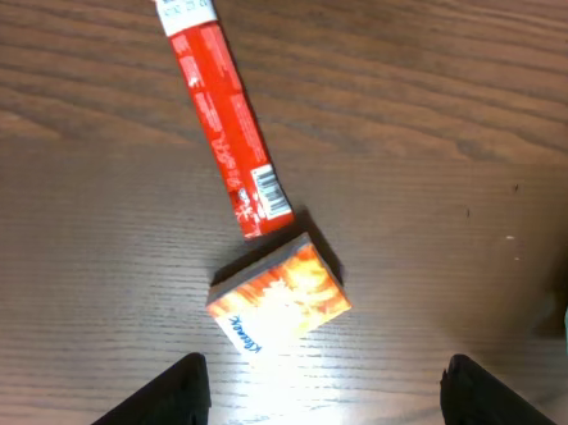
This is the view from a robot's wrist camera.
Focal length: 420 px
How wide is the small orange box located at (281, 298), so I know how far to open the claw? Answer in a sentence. The real-world width of the small orange box located at (281, 298) is close to 7.2 centimeters.
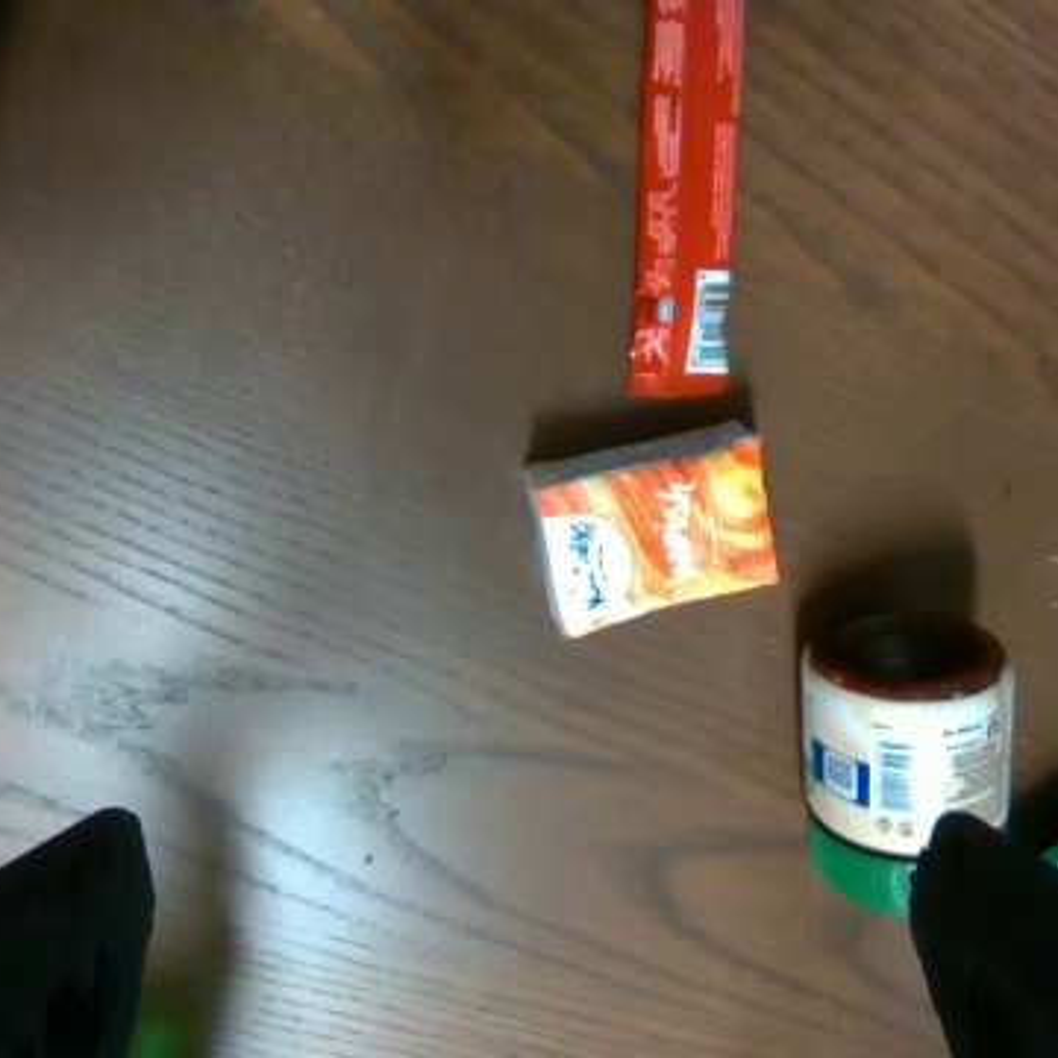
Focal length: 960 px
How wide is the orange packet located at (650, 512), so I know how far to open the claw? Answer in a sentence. The real-world width of the orange packet located at (650, 512) is close to 7.0 centimeters.
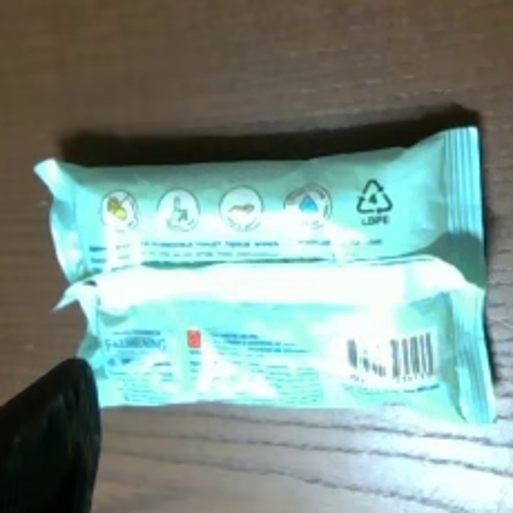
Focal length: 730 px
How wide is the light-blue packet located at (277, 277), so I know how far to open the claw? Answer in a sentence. The real-world width of the light-blue packet located at (277, 277) is close to 7.2 centimeters.
